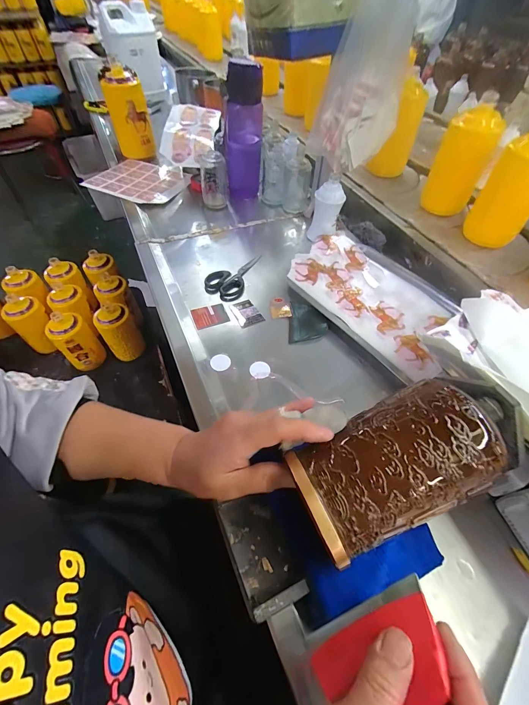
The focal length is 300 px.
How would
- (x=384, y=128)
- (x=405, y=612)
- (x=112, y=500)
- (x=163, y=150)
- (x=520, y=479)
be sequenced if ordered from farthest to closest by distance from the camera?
(x=163, y=150) > (x=384, y=128) > (x=112, y=500) > (x=520, y=479) > (x=405, y=612)

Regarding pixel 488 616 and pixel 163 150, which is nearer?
pixel 488 616

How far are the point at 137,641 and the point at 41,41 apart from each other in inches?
106.24

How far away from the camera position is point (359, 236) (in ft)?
2.04

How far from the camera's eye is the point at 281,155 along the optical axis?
2.148 ft

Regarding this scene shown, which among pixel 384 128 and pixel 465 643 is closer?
pixel 465 643

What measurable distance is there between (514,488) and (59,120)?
2722 millimetres

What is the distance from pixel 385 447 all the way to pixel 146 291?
1.33 metres

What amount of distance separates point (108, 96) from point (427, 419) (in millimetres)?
894

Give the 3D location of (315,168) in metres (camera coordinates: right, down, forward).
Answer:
(0.105, -0.374, 0.617)

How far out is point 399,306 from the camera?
1.670ft

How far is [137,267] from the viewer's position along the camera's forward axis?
1914 millimetres

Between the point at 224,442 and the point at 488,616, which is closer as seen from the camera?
the point at 224,442

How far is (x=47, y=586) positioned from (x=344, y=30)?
638 mm

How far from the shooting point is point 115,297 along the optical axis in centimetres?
80.1

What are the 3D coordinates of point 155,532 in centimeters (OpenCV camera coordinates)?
(-14.1, 23.2, 39.1)

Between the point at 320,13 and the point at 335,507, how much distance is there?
545mm

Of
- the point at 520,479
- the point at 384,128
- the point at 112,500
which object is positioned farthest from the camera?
the point at 384,128

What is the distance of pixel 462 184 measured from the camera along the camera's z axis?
58.5 centimetres

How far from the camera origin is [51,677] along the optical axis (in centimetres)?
16.2

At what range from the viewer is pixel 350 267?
0.56m

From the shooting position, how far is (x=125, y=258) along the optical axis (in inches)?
72.70

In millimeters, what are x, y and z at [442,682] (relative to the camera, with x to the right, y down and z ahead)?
(97, 181, 166)
